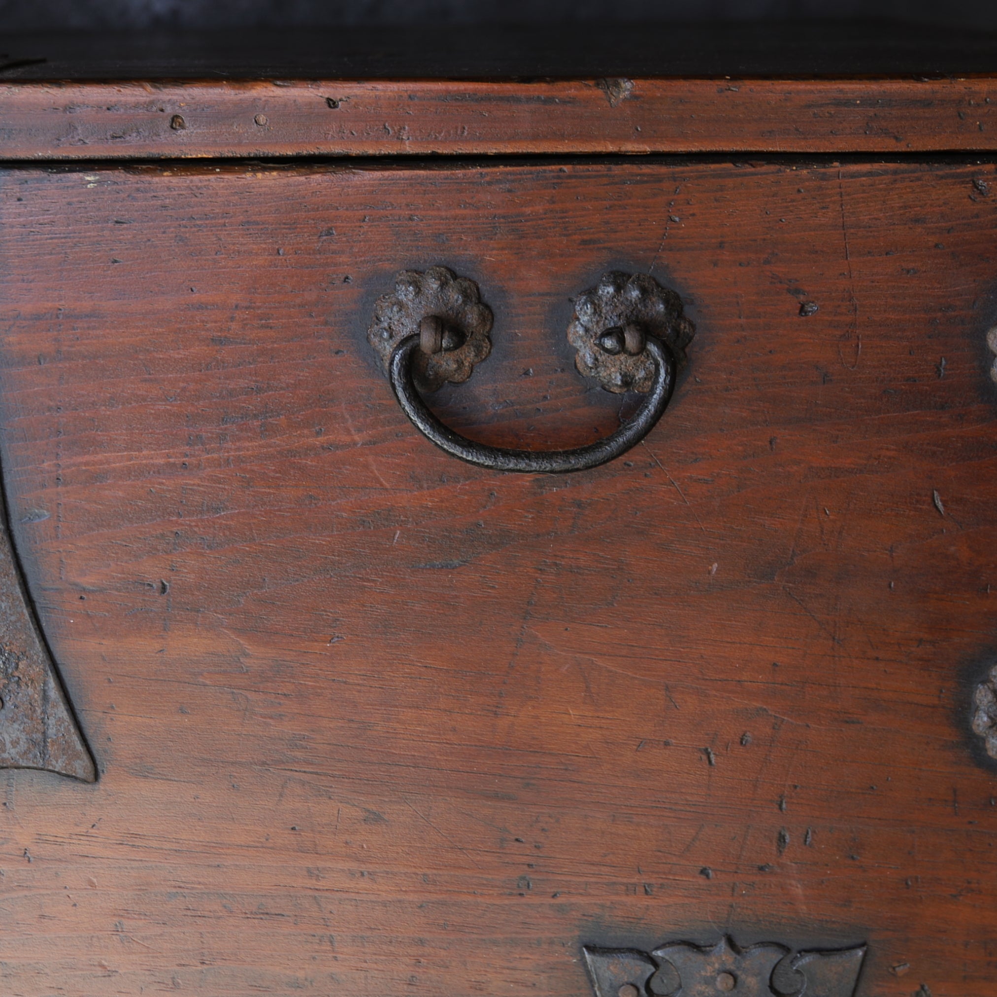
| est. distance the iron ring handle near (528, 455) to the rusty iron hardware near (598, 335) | 4.5 cm |
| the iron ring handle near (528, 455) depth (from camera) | 40.0 cm |
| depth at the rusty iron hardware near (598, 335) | 40.8 cm |
